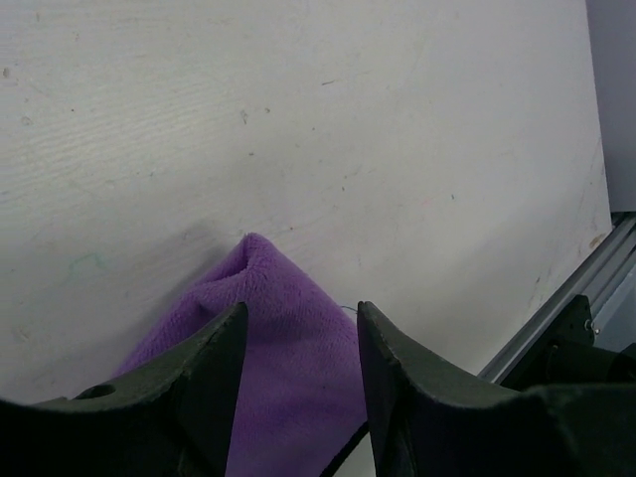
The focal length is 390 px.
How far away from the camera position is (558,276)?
0.44m

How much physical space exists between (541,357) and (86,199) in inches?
16.46

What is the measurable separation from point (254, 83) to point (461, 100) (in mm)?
186

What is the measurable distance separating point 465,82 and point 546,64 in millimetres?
143

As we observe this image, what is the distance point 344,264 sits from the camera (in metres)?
0.26

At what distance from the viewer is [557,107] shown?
1.354 ft

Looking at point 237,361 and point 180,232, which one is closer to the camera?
point 237,361

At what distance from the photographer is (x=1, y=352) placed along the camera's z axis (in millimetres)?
155

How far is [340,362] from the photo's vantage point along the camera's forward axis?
206 millimetres

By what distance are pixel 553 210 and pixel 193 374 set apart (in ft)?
1.44

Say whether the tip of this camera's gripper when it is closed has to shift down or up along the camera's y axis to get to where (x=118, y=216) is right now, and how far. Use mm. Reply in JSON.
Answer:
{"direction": "up", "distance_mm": 36}

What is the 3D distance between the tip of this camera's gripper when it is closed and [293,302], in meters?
0.04

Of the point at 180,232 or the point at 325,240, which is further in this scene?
the point at 325,240

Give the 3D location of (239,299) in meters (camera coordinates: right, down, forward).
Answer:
(-0.038, 0.026, 0.173)

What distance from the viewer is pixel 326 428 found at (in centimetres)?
21.8

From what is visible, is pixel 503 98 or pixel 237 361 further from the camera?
pixel 503 98

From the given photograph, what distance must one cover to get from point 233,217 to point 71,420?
0.561 ft

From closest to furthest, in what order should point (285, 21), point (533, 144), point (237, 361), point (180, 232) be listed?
point (237, 361), point (180, 232), point (285, 21), point (533, 144)

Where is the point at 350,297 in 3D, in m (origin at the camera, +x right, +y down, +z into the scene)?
(0.017, 0.037, 0.259)

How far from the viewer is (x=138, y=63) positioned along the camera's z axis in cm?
17.8

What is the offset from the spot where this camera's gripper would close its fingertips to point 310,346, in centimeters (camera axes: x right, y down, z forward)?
(0.1, 2.9, 5.1)

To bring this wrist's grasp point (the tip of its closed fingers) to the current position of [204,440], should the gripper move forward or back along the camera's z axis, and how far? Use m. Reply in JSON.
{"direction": "back", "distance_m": 0.060}

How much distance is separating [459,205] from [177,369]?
0.937ft

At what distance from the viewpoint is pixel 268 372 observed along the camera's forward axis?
198 millimetres

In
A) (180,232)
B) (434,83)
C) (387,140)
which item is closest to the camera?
(180,232)

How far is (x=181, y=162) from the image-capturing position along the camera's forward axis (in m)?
0.19

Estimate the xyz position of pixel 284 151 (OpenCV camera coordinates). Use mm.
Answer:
(-23, -52, 225)
